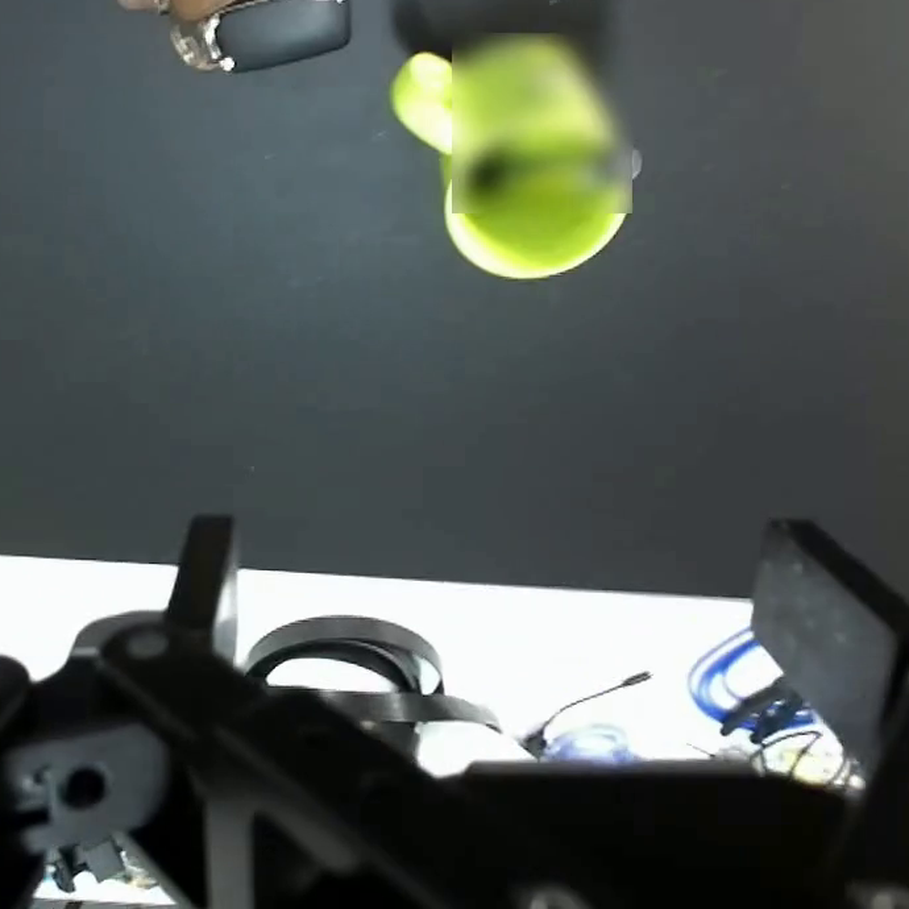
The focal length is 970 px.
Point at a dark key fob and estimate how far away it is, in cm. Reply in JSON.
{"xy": [285, 24], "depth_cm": 49.2}
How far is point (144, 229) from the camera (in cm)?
59.1
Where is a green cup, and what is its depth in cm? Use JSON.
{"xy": [507, 110], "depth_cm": 46.7}
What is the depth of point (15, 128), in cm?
54.7
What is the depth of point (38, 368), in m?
0.670
